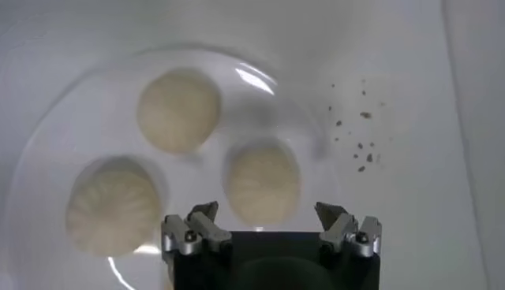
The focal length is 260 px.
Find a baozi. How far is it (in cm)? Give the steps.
Position in the image: (262, 184)
Endpoints: (263, 148), (263, 224)
Span in the image = 224 - 148 = 76 px
Actual span ~ 8.5 cm
Distance from the camera = focal length * actual span / span in the image = 260 * 8.5 / 76 = 29.1 cm
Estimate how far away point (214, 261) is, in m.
0.140
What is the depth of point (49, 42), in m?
0.267
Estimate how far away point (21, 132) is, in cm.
25.7
